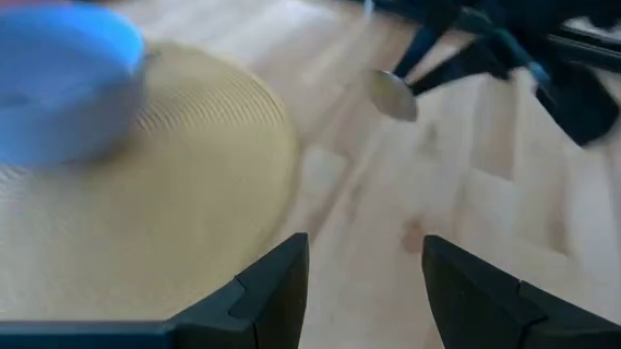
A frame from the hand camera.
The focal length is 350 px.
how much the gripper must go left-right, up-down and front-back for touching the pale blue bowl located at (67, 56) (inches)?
9.4 inches left, 2.5 inches up and 8.6 inches forward

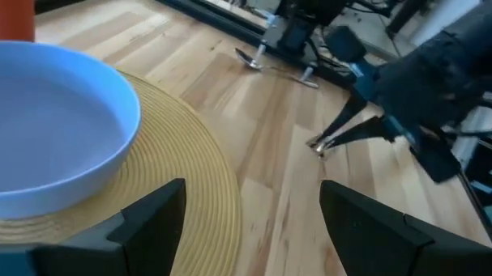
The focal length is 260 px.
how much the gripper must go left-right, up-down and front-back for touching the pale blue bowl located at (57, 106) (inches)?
7.0 inches left, 0.4 inches up and 5.7 inches forward

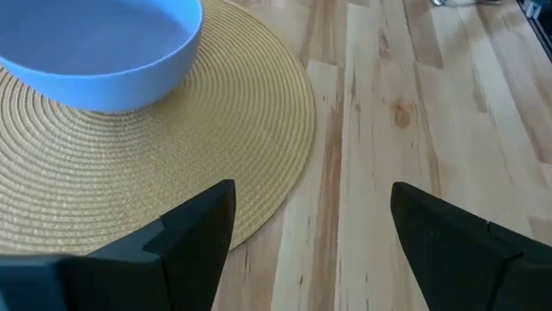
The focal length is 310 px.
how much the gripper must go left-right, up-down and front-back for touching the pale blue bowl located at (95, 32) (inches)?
7.8 inches left, 2.3 inches up and 8.2 inches forward

